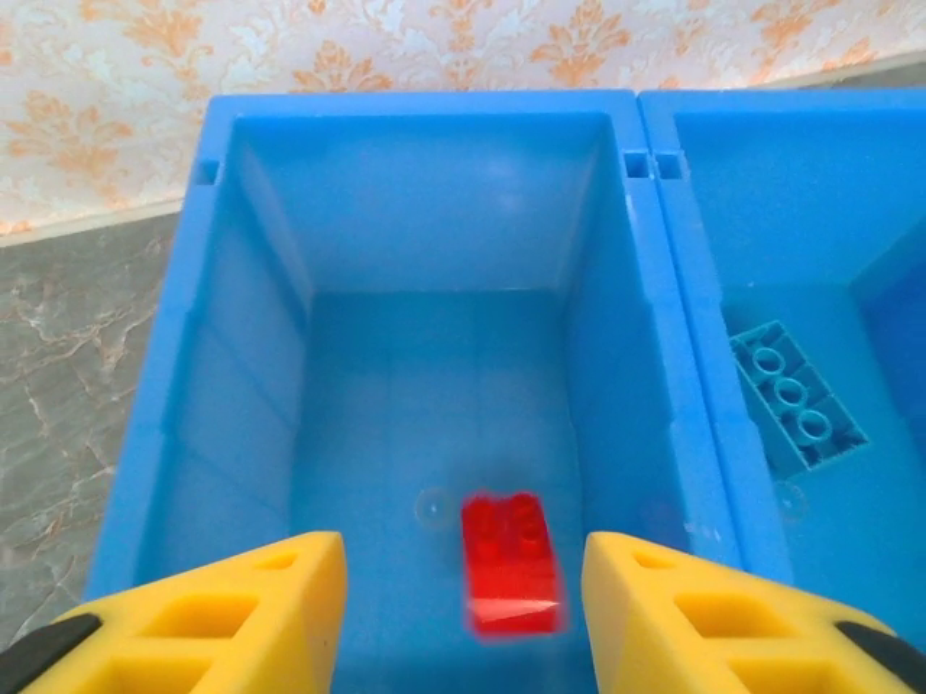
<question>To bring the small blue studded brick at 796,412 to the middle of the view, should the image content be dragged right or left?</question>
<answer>Left.</answer>
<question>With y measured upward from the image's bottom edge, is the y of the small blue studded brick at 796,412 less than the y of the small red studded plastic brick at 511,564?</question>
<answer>No.</answer>
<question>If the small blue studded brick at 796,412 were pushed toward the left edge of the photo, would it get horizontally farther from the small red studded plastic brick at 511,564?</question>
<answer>No.</answer>
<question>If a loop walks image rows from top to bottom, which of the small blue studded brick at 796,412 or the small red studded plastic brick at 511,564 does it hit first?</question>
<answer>The small blue studded brick.</answer>
